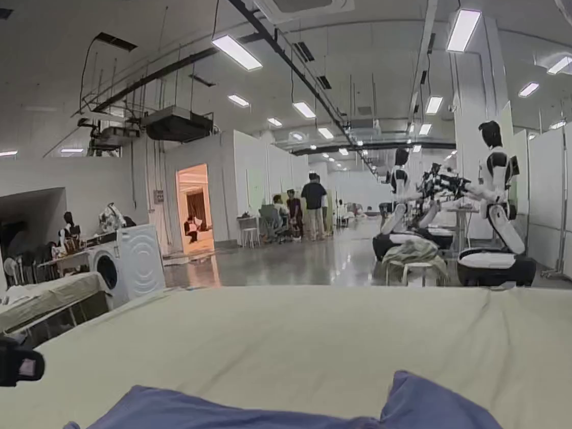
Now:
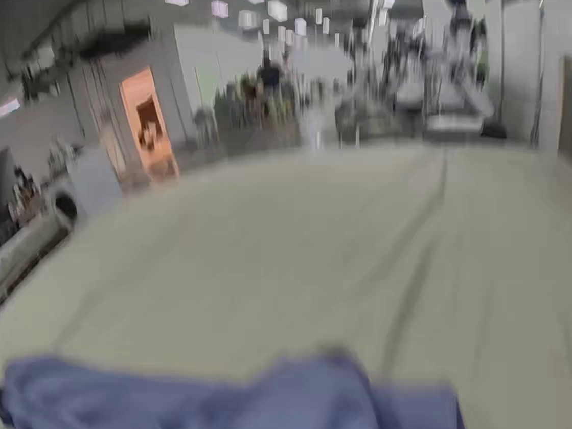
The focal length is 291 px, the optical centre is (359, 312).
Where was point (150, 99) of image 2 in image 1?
[200, 191]
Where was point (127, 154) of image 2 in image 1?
[172, 238]
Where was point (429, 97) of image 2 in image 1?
[461, 229]
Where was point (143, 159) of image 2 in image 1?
[185, 246]
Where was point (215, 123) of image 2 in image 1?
[258, 228]
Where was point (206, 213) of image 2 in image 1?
[274, 339]
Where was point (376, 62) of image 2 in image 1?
[414, 192]
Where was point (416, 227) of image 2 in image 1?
[499, 390]
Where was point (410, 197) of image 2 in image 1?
[484, 354]
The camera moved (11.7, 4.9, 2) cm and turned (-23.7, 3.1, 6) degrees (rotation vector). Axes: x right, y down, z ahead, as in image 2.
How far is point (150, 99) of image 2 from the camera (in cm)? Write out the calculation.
Same point in image 1: (200, 191)
Lens distortion: too large to triangulate
Depth by eye ≈ 468.6 cm
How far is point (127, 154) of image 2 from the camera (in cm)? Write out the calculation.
Same point in image 1: (172, 238)
Lens distortion: too large to triangulate
Depth by eye ≈ 536.5 cm
